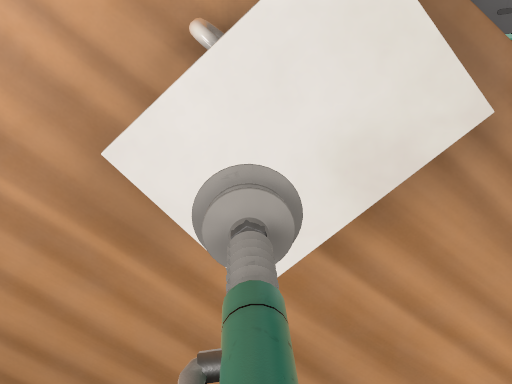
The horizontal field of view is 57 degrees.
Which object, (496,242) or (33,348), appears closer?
(496,242)

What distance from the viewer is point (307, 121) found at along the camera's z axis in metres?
0.319

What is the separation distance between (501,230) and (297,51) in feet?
1.041

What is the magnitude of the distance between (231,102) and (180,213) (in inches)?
3.55

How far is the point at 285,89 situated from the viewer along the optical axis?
1.016ft

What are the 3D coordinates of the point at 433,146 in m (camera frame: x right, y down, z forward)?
(0.124, -0.032, 0.329)

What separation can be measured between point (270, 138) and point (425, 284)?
0.286 meters

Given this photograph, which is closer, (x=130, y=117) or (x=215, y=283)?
(x=130, y=117)

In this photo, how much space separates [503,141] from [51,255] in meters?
0.455

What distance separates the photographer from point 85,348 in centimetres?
52.4

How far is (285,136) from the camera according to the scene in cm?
32.3

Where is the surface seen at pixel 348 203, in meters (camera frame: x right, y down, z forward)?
(0.068, 0.008, 0.345)

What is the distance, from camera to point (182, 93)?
1.012 feet

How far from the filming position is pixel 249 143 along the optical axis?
1.062 ft

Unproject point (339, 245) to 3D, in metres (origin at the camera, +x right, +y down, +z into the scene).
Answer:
(0.086, 0.055, 0.483)

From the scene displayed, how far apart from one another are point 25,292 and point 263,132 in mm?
333

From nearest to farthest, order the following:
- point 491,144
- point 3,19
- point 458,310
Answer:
point 3,19, point 491,144, point 458,310

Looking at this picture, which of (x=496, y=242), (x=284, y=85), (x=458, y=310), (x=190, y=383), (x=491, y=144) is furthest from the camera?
(x=458, y=310)

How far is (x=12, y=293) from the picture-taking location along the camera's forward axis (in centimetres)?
49.2

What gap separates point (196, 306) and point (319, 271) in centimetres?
13.7

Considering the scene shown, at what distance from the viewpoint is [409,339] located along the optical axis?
53.6cm

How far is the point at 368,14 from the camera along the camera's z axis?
0.961 feet

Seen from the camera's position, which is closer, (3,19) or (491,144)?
(3,19)
